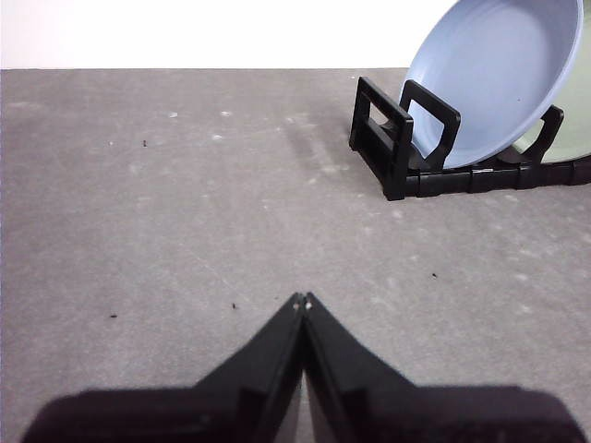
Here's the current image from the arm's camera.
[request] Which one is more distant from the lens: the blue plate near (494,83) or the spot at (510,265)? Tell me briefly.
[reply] The blue plate near (494,83) sits farther back.
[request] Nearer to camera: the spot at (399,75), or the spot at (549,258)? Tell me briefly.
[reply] The spot at (549,258) is closest.
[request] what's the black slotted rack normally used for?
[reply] It's normally used to hold plates upright for drying or storage.
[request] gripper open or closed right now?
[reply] The gripper looks closed, with its fingertips meeting.
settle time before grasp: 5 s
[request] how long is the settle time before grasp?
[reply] The settle time before grasp is 5 s.
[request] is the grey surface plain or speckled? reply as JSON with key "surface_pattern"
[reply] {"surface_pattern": "speckled"}
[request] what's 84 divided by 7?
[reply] It's 12
